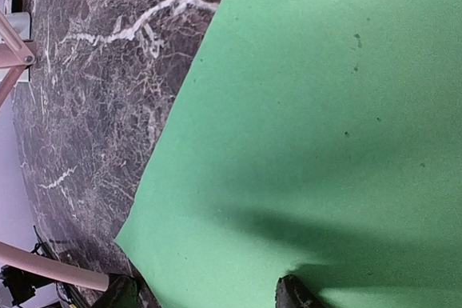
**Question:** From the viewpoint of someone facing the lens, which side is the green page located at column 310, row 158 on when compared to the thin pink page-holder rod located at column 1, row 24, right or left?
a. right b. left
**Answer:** b

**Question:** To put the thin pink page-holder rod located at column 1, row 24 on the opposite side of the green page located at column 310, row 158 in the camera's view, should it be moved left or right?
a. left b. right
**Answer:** b

